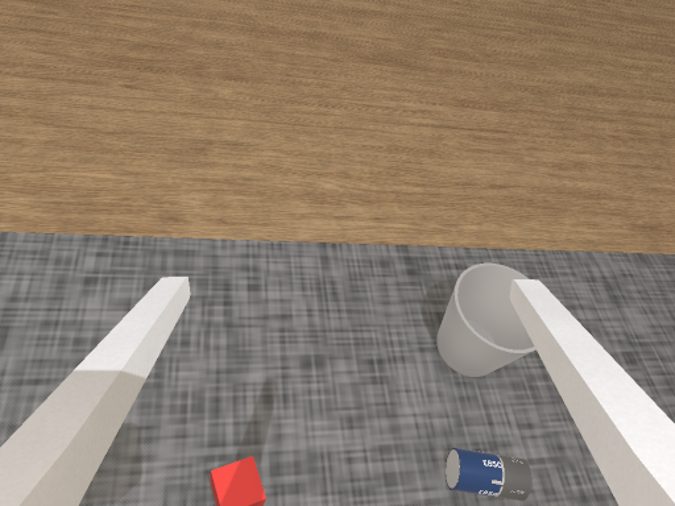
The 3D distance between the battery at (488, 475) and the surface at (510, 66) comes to 2.225 m.
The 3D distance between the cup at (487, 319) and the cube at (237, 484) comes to 0.288 m.
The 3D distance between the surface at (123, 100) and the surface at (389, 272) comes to 1.427 m.
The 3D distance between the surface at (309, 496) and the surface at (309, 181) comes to 1.294 m.
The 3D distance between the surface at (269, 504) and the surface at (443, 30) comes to 2.357 m.
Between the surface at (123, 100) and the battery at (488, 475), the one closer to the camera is the battery at (488, 475).
